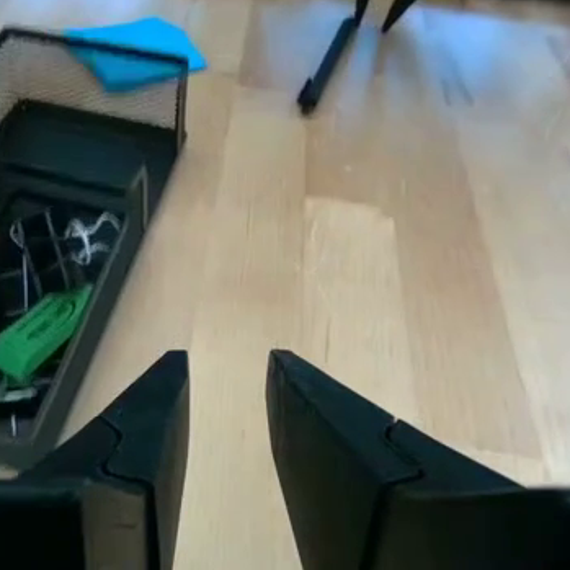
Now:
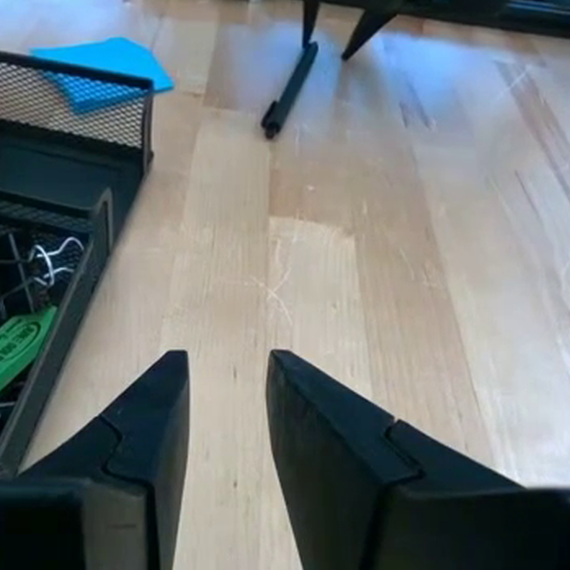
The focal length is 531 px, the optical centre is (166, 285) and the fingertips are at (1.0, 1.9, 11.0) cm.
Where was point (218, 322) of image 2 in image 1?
[253, 304]
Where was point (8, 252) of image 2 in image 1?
[45, 229]
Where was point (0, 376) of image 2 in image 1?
[37, 353]
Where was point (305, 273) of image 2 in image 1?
[342, 254]
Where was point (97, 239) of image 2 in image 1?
[132, 218]
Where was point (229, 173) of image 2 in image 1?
[264, 153]
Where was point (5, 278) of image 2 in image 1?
[42, 255]
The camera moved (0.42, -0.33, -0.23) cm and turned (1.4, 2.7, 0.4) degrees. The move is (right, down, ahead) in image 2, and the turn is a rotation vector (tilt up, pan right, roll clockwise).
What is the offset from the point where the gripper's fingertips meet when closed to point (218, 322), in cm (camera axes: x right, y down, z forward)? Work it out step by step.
In image 1: (253, 304)
Lens distortion: small
Without the rotation = (253, 304) rotated by (-1.4, -2.7, -0.4) degrees = (228, 316)
Disparity in x = 228 - 218 = 10 px
Pixels from centre = 228 - 166 = 62 px
Depth = (focal length * move right - pixels from centre * move ahead) / disparity = (531 * 0.42 - 62 * (-0.23)) / 10 = (223.02 - (-14.26)) / 10 = 237.28 / 10 = 23.7 cm
Right of the camera = (x - centre x) * depth / focal length = (218 - 166) * 23.7 / 531 = 2.3 cm
Down from the camera = (y - centre y) * depth / focal length = (322 - 285) * 23.7 / 531 = 1.7 cm
From the fingertips = (right, down, depth) - fingertips = (2.3, 1.7, 23.7) - (1.0, 1.9, 11.0) = (1.3, -0.2, 12.7) cm
If I closed now, would that point be between the fingertips? no
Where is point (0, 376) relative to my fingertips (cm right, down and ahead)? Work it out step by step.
In image 1: (37, 353)
Lens distortion: small
Without the rotation = (37, 353) rotated by (-1.4, -2.7, -0.4) degrees = (10, 368)
Disparity in x = 10 - 0 = 10 px
Pixels from centre = 10 - 166 = -156 px
Depth = (focal length * move right - pixels from centre * move ahead) / disparity = (531 * 0.42 - (-156) * (-0.23)) / 10 = (223.02 - 35.88) / 10 = 187.14 / 10 = 18.7 cm
Right of the camera = (x - centre x) * depth / focal length = (0 - 166) * 18.7 / 531 = -5.8 cm
Down from the camera = (y - centre y) * depth / focal length = (376 - 285) * 18.7 / 531 = 3.2 cm
From the fingertips = (right, down, depth) - fingertips = (-5.8, 3.2, 18.7) - (1.0, 1.9, 11.0) = (-6.8, 1.3, 7.7) cm
If I closed now, would that point be between the fingertips? no
